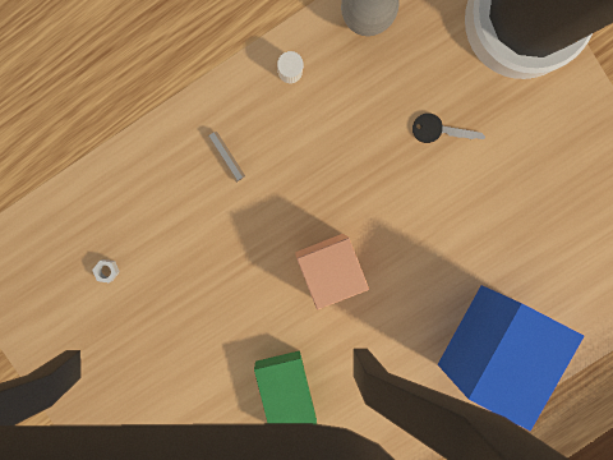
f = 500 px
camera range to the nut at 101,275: 38 cm
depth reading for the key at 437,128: 38 cm
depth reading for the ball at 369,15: 34 cm
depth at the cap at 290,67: 36 cm
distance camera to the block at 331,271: 35 cm
